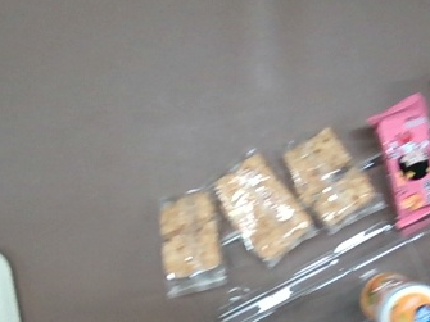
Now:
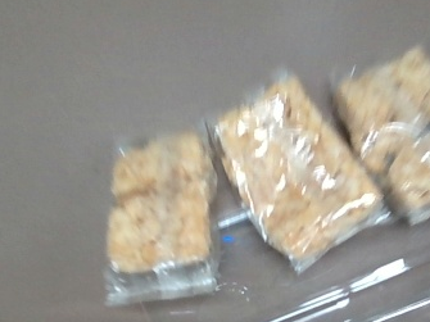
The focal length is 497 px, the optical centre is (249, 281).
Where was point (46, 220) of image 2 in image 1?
[122, 250]
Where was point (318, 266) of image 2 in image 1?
[282, 262]
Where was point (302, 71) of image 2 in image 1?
[262, 147]
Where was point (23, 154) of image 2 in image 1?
[103, 213]
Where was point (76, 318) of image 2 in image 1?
[146, 306]
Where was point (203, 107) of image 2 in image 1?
[206, 173]
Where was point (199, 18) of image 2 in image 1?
[197, 120]
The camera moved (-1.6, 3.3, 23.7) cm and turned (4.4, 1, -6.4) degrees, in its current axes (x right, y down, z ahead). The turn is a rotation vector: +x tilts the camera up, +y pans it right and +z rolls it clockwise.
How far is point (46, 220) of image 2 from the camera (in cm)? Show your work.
Match in image 1: (122, 250)
Lens distortion: small
Corrected for the turn = (122, 250) rotated by (-4.4, -1, 6.4) degrees = (115, 274)
Shift in x = 115 - 46 = 69 px
Pixels from centre = 115 - 249 = -134 px
Depth = (focal length × move right - pixels from centre × move ahead) / shift = (497 × (-1.6) - (-134) × 23.7) / 69 = (-795.2 - (-3175.8)) / 69 = 2380.6 / 69 = 34.5 cm
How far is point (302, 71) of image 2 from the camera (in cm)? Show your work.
Match in image 1: (262, 147)
Lens distortion: small
Corrected for the turn = (262, 147) rotated by (-4.4, -1, 6.4) degrees = (266, 189)
Shift in y = 189 - 71 = 118 px
Pixels from centre = 189 - 281 = -92 px
Depth = (focal length × move down - pixels from centre × move ahead) / shift = (497 × 3.3 - (-92) × 23.7) / 118 = (1640.1 - (-2180.4)) / 118 = 3820.5 / 118 = 32.4 cm
